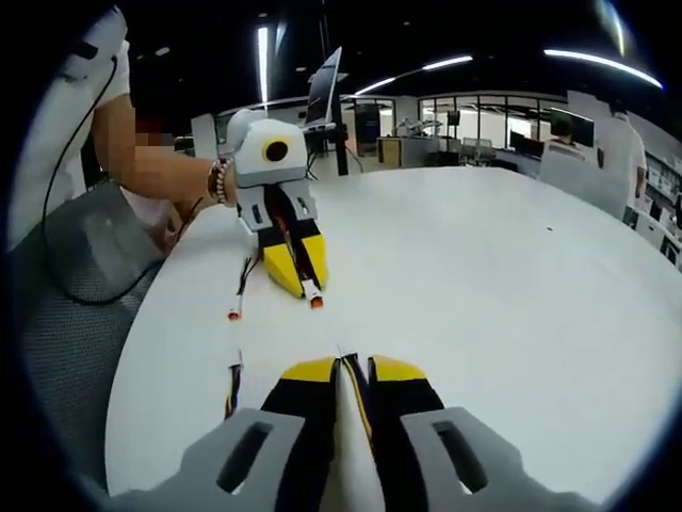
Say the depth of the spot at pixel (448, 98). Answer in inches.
around 187.1 in
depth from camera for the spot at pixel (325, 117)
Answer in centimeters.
around 51.0 cm
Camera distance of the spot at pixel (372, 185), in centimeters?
around 50.9 cm
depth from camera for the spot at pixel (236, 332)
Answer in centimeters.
around 15.4 cm
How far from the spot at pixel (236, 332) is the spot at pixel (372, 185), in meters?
around 0.448 m
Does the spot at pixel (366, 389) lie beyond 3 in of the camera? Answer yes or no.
yes
